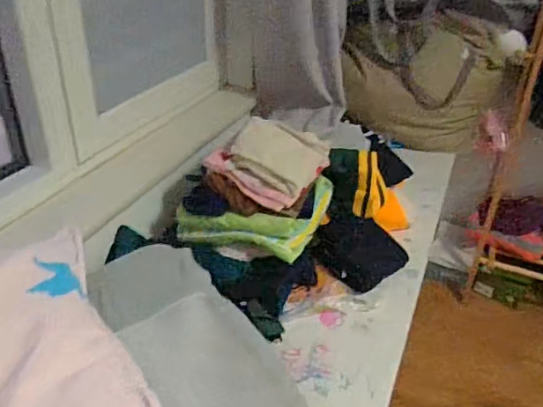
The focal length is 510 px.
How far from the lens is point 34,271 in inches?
30.75

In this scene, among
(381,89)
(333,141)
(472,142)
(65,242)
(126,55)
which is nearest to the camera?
(65,242)

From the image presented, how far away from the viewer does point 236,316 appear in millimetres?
812

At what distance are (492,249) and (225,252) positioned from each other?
4.224ft

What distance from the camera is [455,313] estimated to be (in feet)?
6.316

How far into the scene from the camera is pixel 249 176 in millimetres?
1065

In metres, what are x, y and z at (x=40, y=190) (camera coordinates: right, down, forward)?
(-0.452, -0.025, 1.002)

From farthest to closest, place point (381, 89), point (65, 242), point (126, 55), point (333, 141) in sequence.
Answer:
1. point (381, 89)
2. point (333, 141)
3. point (126, 55)
4. point (65, 242)

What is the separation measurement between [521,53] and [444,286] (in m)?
0.897

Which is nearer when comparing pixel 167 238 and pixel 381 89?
pixel 167 238

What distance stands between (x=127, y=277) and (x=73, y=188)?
0.299 metres

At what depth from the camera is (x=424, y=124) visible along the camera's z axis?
5.360 feet

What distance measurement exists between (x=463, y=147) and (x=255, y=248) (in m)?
1.168

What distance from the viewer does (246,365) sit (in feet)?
2.431

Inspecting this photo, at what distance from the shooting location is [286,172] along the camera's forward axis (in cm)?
107.9

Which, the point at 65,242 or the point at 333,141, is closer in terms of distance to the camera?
the point at 65,242

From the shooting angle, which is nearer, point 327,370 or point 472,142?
point 327,370

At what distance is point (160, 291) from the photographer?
2.784 ft

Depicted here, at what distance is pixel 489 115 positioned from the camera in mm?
1844

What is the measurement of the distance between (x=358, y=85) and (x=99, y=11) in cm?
88.9

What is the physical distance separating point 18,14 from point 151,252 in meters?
0.464

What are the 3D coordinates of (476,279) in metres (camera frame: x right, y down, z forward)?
(0.806, 0.300, 2.009)

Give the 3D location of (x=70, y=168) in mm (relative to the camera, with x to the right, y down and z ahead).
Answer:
(-404, -70, 1025)
